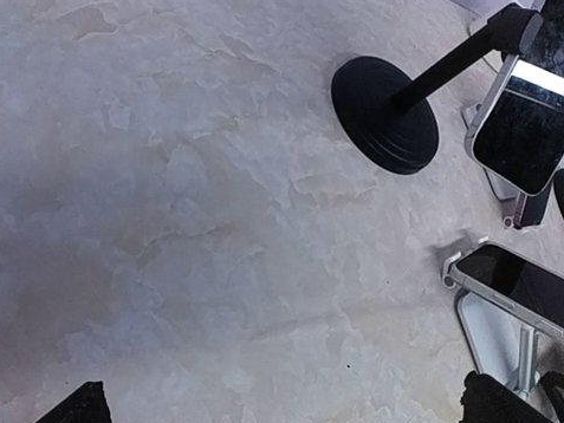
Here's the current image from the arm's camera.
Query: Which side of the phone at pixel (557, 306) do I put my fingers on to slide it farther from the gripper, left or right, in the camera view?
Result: left
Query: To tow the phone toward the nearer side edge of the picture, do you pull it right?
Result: yes
